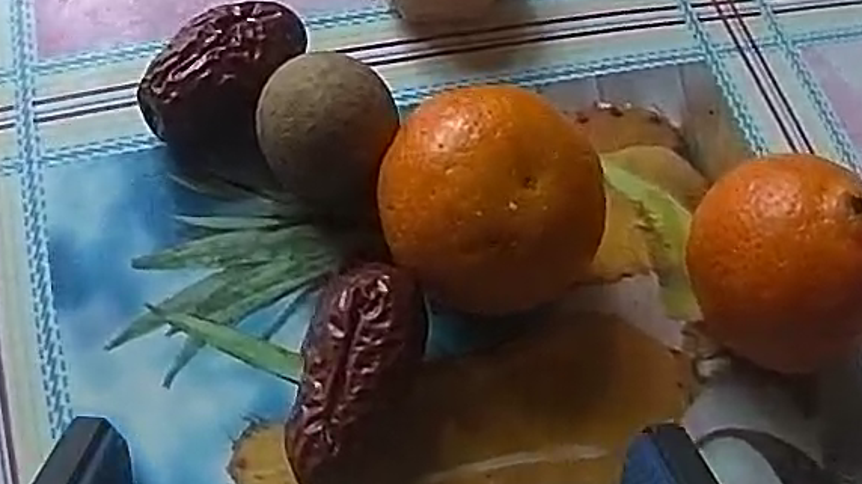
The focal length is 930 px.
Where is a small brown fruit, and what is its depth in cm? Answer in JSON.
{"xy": [329, 121], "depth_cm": 13.7}
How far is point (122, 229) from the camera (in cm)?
14.6
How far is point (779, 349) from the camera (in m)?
0.13
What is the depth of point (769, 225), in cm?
12.5
